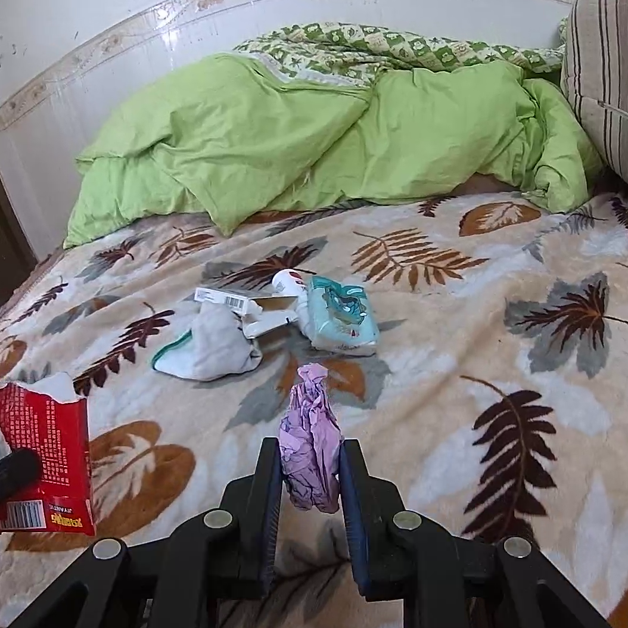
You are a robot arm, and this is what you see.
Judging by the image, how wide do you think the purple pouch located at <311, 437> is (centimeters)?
about 2.0 centimeters

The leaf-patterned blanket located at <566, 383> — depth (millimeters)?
about 222 millimeters

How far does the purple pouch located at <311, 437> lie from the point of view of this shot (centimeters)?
about 11.3 centimeters

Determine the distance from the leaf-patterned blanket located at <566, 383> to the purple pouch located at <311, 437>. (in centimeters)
about 22.1 centimeters

